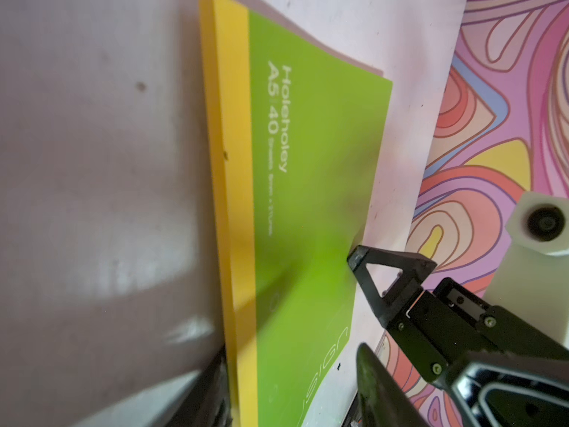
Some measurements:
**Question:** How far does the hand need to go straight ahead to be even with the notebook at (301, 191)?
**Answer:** 3.5 centimetres

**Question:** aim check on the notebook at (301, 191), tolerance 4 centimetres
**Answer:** no

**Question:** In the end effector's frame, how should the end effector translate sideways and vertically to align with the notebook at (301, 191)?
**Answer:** right by 0.4 centimetres and up by 5.0 centimetres

